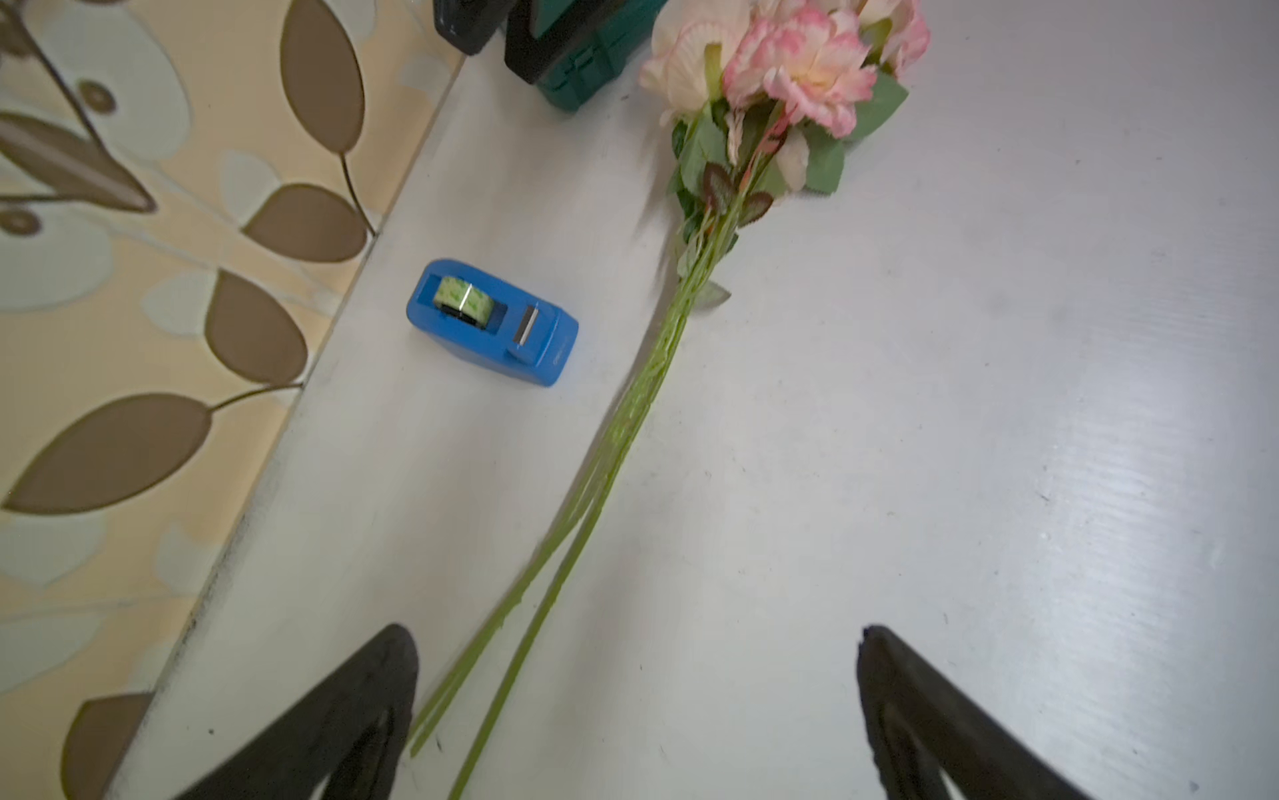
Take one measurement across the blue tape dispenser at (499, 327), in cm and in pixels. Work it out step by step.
True size ≈ 12.1 cm
Edges: (416, 288), (566, 359)
Size in the image = √((566 − 416)² + (359 − 288)²) = 166 px
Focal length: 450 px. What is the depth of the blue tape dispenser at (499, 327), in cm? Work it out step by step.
Depth = focal length × true size ÷ size in the image = 450 × 12.1 ÷ 166 = 32.8 cm
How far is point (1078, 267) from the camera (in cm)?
23.5
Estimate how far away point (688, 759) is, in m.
0.233
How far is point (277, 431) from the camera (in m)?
0.428
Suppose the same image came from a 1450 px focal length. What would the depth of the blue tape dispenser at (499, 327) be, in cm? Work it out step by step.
Depth = focal length × true size ÷ size in the image = 1450 × 12.1 ÷ 166 = 105.7 cm
